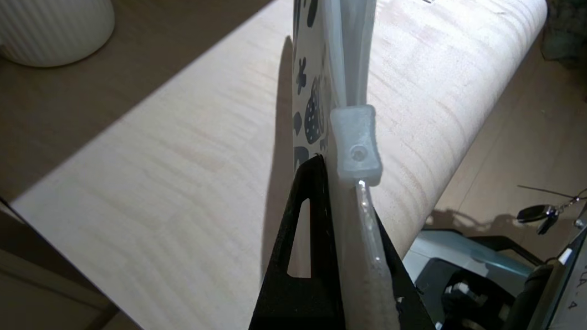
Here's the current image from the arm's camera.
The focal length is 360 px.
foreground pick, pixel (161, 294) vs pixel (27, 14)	pixel (161, 294)
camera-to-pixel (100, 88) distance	266 mm
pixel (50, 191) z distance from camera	222 mm
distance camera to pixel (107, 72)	274 mm
